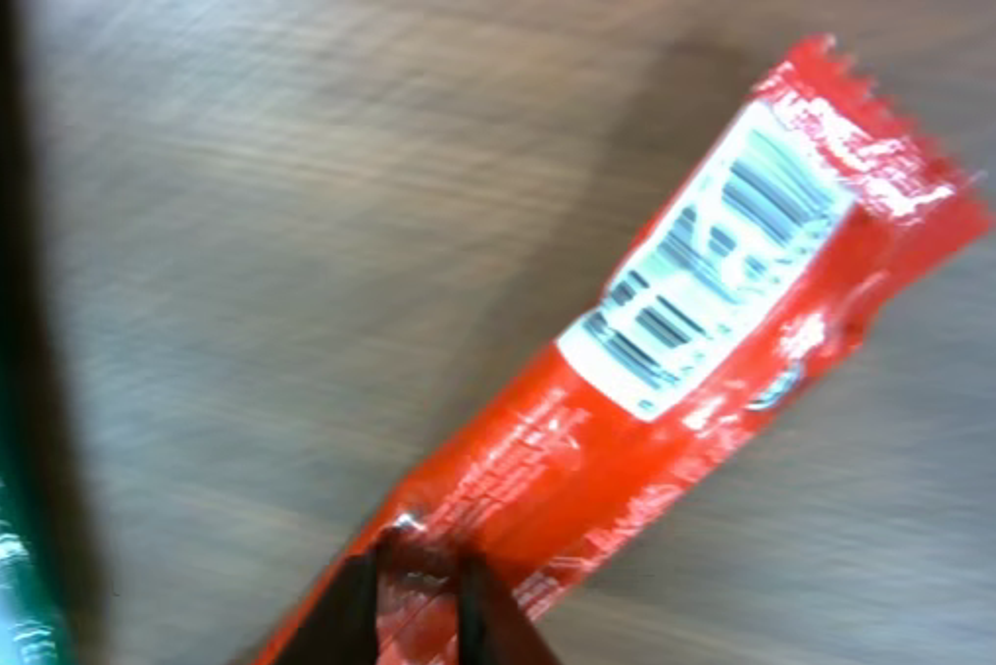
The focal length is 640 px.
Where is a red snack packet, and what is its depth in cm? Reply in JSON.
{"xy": [822, 208], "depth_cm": 6.8}
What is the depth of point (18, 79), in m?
0.089
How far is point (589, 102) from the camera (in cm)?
7.5
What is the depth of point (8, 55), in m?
0.088
